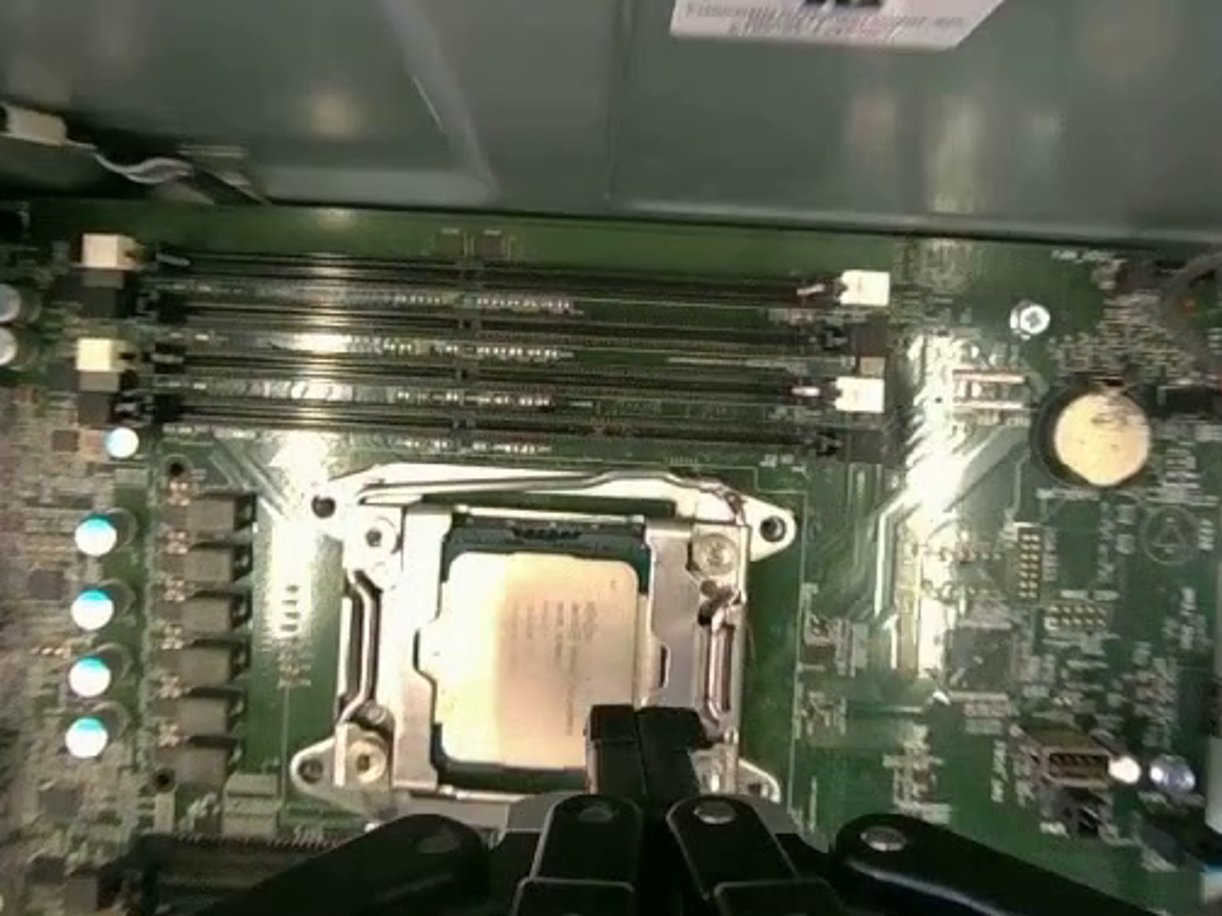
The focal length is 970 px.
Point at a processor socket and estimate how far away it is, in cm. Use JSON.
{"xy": [494, 620], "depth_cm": 19.6}
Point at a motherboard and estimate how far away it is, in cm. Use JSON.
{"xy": [246, 535], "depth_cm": 20.4}
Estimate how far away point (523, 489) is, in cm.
20.2
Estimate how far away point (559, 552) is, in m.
0.20
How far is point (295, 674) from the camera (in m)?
0.20
